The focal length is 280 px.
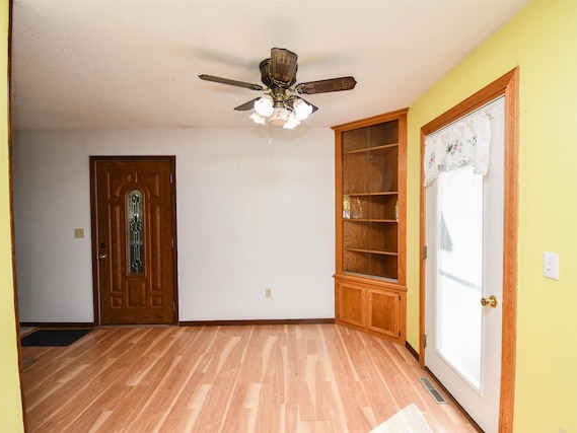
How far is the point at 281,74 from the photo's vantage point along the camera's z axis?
1670mm

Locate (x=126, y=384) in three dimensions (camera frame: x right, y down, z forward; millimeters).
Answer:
(-1336, 1391, 2396)

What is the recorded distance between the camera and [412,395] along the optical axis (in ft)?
6.98

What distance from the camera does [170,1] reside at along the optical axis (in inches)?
54.8

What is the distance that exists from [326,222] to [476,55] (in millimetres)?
2210

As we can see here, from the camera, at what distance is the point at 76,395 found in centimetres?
227

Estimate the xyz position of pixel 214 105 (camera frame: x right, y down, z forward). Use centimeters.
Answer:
(-71, -107, 278)

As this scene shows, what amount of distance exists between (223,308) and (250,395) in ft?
4.95

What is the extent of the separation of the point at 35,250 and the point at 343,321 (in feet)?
12.9

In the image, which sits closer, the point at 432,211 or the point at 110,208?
the point at 432,211

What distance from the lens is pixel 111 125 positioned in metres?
3.45

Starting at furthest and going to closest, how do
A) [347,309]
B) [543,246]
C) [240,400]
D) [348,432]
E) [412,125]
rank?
1. [347,309]
2. [412,125]
3. [240,400]
4. [348,432]
5. [543,246]

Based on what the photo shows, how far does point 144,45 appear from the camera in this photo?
68.9 inches

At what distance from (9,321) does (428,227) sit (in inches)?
109

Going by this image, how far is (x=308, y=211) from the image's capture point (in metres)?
3.53

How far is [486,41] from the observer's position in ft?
5.36

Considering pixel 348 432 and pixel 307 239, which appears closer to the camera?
pixel 348 432

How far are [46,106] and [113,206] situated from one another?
48.9 inches

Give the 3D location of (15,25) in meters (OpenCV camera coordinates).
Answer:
(-1.45, -1.01, 1.57)

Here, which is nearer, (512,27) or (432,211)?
(512,27)

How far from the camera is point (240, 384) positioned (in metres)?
2.34

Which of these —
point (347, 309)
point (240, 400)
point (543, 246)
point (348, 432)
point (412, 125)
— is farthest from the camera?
point (347, 309)

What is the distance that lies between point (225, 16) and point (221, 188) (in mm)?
2264
